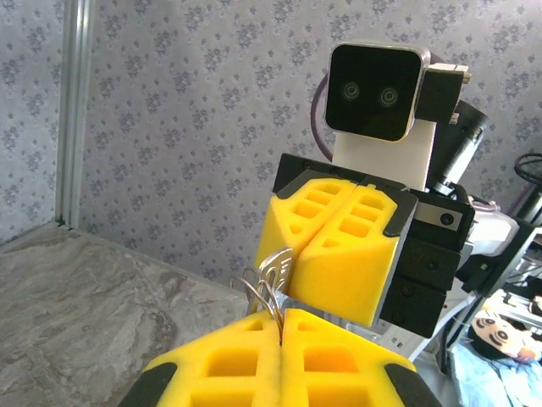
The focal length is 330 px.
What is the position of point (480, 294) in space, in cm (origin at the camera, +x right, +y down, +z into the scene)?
(28.8, 12.7, 46.2)

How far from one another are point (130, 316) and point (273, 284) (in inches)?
25.49

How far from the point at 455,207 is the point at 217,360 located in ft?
0.458

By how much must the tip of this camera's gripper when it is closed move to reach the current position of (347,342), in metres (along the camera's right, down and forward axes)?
(0.014, -0.005, -0.022)

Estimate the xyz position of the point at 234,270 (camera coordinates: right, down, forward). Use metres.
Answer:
(-0.107, 0.172, 0.871)

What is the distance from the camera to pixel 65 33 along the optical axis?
2.298ft

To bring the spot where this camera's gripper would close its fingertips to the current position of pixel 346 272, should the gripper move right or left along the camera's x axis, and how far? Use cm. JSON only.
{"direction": "right", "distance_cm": 2.2}

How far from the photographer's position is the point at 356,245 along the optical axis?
0.108 meters

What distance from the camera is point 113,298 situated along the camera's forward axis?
674 millimetres

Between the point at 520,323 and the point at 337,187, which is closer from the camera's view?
the point at 337,187

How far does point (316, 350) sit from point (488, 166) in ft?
2.463

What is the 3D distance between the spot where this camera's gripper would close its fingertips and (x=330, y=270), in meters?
0.024

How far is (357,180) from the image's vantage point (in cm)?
16.4

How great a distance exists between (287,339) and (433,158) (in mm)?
194

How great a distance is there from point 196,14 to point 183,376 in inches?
29.88

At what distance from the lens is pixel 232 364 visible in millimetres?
72

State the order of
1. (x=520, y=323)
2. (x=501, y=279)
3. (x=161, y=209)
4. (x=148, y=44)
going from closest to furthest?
(x=501, y=279) → (x=148, y=44) → (x=161, y=209) → (x=520, y=323)

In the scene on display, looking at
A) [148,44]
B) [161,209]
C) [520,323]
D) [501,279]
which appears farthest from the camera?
[520,323]

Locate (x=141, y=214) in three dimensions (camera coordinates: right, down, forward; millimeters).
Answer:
(-347, 26, 864)

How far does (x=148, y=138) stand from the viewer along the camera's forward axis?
788 mm

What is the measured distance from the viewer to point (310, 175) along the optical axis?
15.3 centimetres

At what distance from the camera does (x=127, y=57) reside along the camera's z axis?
730 mm

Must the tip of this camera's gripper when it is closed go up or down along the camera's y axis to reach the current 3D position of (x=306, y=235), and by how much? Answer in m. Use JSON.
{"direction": "up", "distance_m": 0.025}

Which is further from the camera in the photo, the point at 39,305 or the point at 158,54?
the point at 158,54

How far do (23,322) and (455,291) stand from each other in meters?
0.700

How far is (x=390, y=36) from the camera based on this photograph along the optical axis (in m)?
0.627

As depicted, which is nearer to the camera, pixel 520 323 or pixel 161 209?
pixel 161 209
